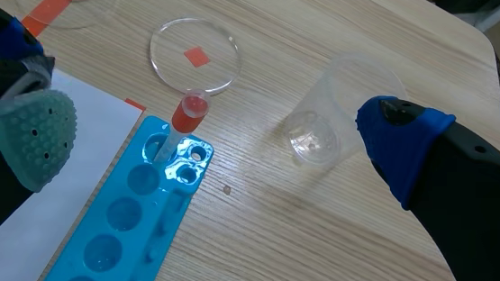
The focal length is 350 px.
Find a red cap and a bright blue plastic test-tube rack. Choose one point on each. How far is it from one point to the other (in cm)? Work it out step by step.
Red cap: pixel (189, 115), depth ≈ 14.9 cm
Bright blue plastic test-tube rack: pixel (123, 240), depth ≈ 19.1 cm
Difference in the image plane ≈ 8.2 cm
Depth difference = 19.1 − 14.9 = 4.2 cm
Total distance = √(difference in the image plane² + depth difference²) = √(8.2² + 4.2²) = 9.2 cm
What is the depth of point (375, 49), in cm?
45.5
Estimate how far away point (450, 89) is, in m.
0.468
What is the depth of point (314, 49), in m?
0.418
